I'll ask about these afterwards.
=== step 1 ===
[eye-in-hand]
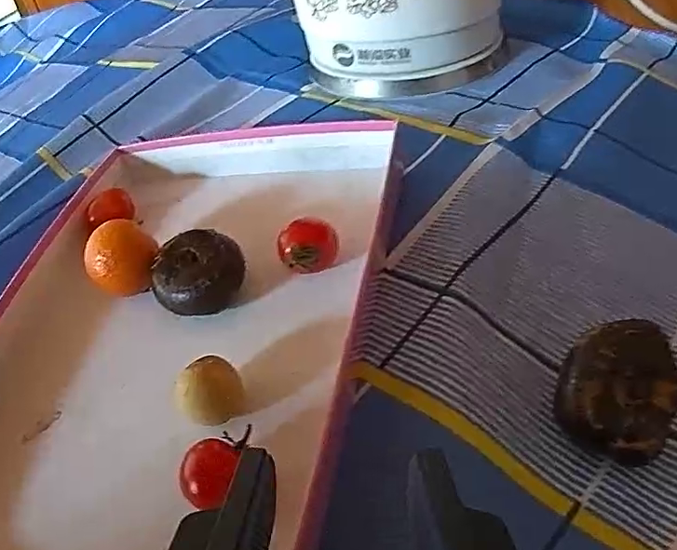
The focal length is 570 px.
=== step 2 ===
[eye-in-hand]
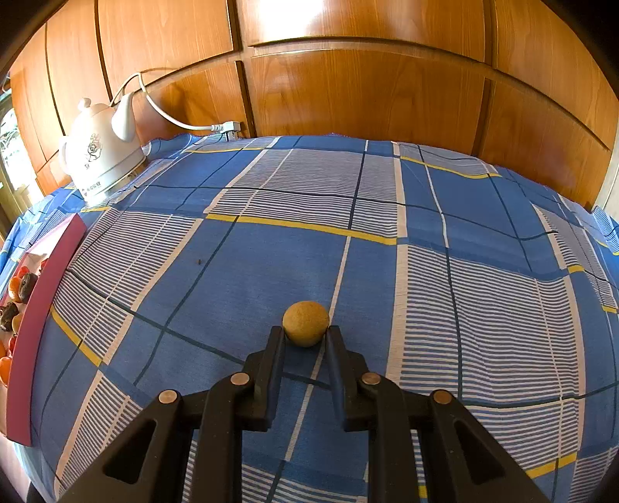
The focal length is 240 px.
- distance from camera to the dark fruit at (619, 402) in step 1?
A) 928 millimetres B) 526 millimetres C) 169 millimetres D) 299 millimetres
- C
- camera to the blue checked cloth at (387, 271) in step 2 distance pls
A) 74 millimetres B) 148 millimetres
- B
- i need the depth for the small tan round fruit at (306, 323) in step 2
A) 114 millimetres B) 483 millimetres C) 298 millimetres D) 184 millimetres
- A
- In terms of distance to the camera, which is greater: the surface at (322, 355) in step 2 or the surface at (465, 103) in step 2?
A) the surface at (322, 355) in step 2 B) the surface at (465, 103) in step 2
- B
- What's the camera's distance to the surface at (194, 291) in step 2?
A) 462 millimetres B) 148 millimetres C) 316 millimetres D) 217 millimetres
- B
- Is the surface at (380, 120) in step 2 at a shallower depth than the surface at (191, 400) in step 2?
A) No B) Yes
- A
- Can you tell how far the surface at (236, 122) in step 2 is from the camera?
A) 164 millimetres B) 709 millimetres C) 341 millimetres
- C
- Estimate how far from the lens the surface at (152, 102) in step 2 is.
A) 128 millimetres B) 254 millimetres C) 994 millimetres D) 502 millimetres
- B
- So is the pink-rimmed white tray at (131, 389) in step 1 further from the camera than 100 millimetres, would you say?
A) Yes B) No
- A
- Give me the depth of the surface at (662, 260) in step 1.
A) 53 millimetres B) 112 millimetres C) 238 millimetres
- C
